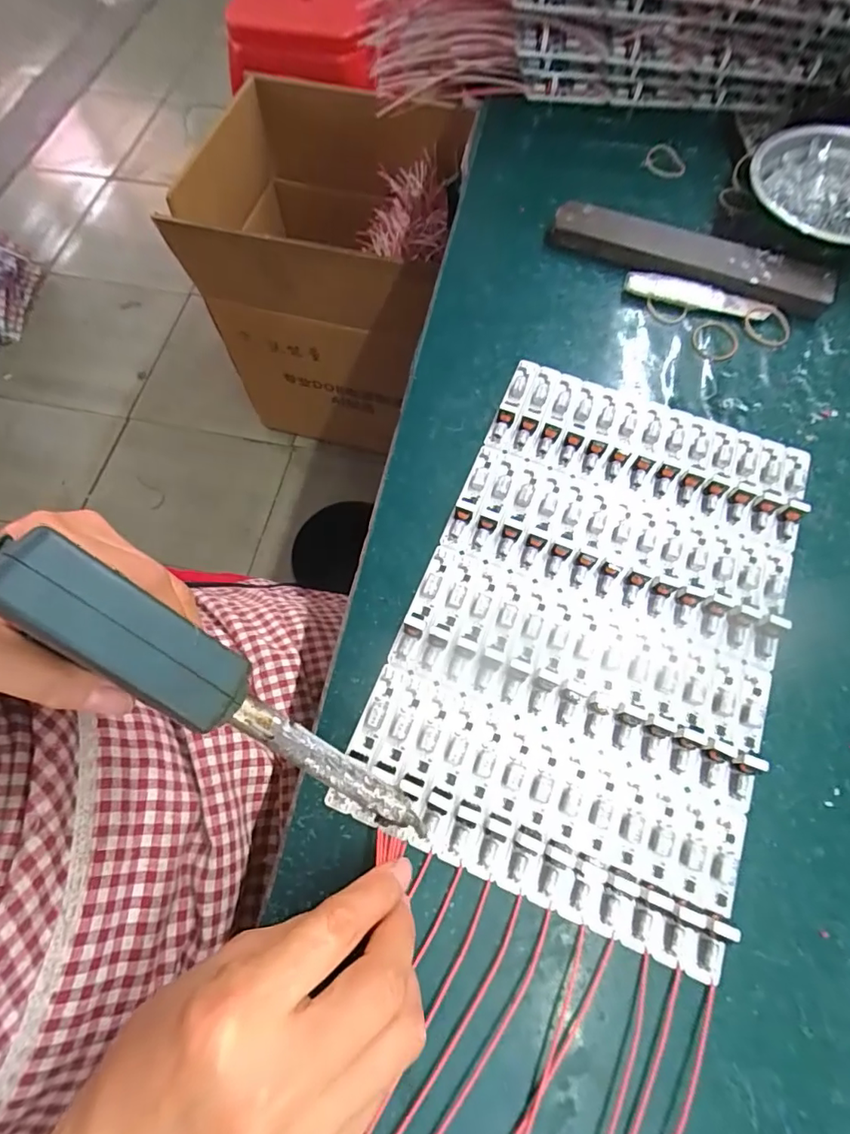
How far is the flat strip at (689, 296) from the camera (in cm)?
36.2
